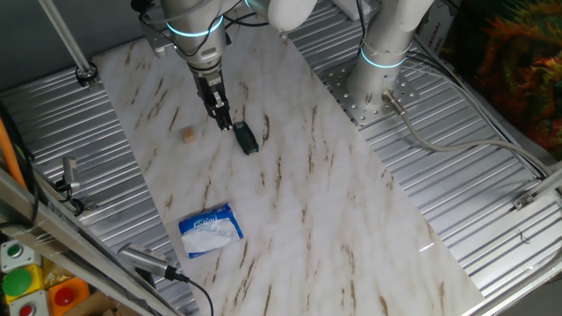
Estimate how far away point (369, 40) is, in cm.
105.1
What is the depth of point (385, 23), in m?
0.975
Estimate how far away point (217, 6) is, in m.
0.677
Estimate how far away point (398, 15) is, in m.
0.928
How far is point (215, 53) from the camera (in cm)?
75.0
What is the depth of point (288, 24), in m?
0.654
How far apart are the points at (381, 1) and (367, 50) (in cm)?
15.2
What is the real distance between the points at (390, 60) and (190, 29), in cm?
58.8
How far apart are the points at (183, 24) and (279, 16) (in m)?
0.164
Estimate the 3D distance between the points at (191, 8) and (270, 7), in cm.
12.6
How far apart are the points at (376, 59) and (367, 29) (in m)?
0.081
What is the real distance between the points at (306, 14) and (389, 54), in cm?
45.2
